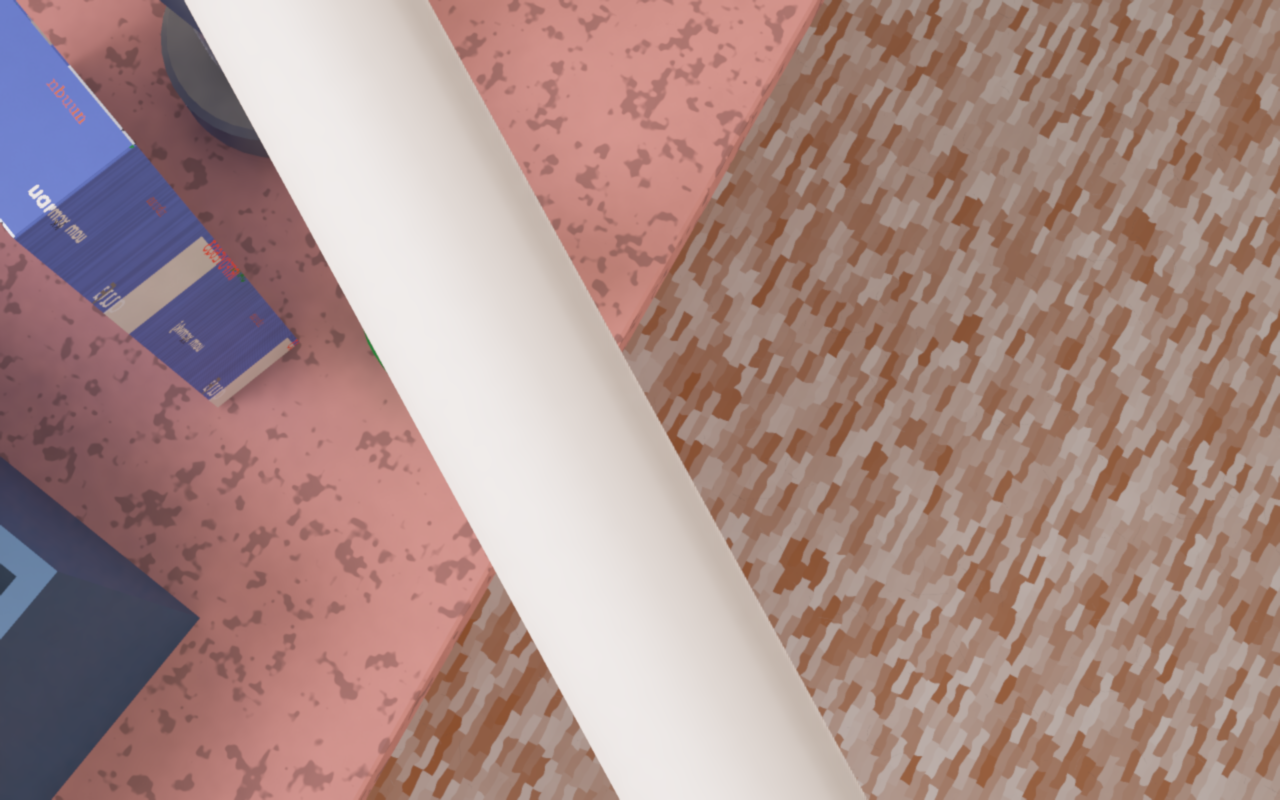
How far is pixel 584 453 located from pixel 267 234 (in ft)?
2.066

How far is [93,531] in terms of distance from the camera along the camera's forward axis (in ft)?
2.957

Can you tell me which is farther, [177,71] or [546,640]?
[177,71]

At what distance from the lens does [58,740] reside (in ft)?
2.693

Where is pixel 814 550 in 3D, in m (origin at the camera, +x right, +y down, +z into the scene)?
(0.152, 0.131, 1.573)

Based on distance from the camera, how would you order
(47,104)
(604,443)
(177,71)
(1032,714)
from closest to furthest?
(604,443), (47,104), (177,71), (1032,714)

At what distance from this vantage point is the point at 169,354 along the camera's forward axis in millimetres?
807

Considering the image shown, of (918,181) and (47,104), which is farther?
(918,181)

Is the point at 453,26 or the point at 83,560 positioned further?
the point at 453,26

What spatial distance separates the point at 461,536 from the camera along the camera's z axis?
0.900m

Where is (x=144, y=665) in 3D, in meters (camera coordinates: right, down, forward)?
(-0.237, 0.127, 0.862)

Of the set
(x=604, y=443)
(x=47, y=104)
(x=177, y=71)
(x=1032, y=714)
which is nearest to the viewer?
(x=604, y=443)

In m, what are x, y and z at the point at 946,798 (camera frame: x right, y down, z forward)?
(0.260, 0.338, 1.531)

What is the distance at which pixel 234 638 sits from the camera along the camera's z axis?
890 millimetres

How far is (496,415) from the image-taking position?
337 millimetres

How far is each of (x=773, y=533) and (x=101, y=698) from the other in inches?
32.53

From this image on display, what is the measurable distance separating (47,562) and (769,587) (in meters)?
0.954

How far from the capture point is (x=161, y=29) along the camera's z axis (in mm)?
921

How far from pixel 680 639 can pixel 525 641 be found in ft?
4.067

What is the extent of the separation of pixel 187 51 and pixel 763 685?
669mm

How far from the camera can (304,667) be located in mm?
887

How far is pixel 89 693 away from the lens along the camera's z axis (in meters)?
0.815

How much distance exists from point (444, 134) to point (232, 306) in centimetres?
49.5
